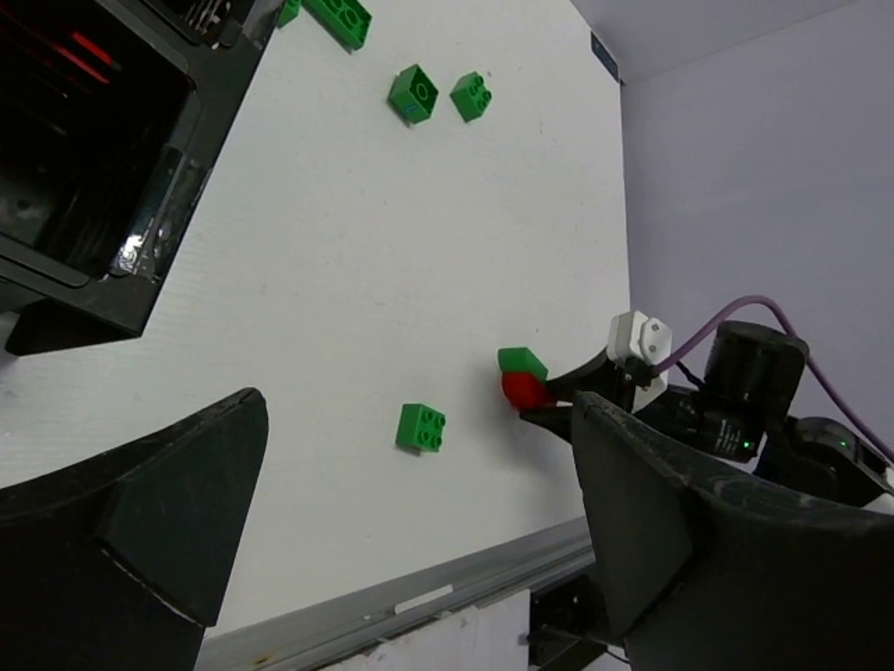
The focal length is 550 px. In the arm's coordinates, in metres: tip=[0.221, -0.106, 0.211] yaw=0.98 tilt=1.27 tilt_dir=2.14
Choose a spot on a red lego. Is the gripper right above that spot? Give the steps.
Red lego: at (523, 390)
Going straight down, the gripper lands at: (109, 417)
Gap right in the picture ≈ 0.357 m
Gap up in the picture ≈ 0.037 m
Picture right, in the arm's axes = (cos(yaw), sin(yaw)) = (cos(0.98), sin(0.98)) = (0.557, 0.830)
Picture up, in the arm's axes = (-sin(yaw), cos(yaw)) = (-0.830, 0.557)
Move = gap right × picture right + gap up × picture up = 0.357 × (0.557, 0.830) + 0.037 × (-0.830, 0.557) = (0.168, 0.317) m
Goal = tip + move = (0.221, -0.106) + (0.168, 0.317) = (0.389, 0.211) m
Length of the move = √(0.168² + 0.317²) = 0.359 m
Lined up (within 0.02 m)? 0.359 ≥ 0.02, so no
